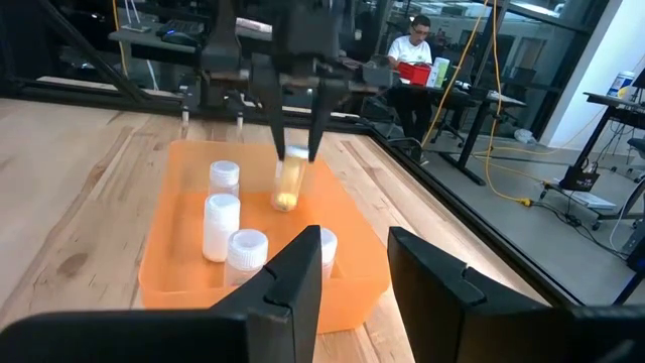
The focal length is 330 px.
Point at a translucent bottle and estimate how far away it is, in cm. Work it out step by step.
Pixel: (289, 169)
Edge pixels: (276, 174), (302, 181)
Size in the image = √((302 - 276)² + (181 - 174)²) = 27 px
True size ≈ 2.9 cm
Distance = focal length · true size / size in the image = 330 · 2.9 / 27 = 35.4 cm
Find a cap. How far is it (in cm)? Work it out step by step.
Pixel: (328, 237)
Edge pixels: (329, 230), (329, 262)
Size in the image = 262 - 230 = 32 px
True size ≈ 2.8 cm
Distance = focal length · true size / size in the image = 330 · 2.8 / 32 = 28.9 cm
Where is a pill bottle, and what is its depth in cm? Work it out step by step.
Pixel: (223, 203)
Edge pixels: (219, 261), (223, 194)
Size in the image = √((223 - 219)² + (261 - 194)²) = 67 px
True size ≈ 6.7 cm
Distance = focal length · true size / size in the image = 330 · 6.7 / 67 = 33.0 cm
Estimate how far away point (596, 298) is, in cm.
176.1
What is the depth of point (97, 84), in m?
0.685
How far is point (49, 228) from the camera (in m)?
0.311
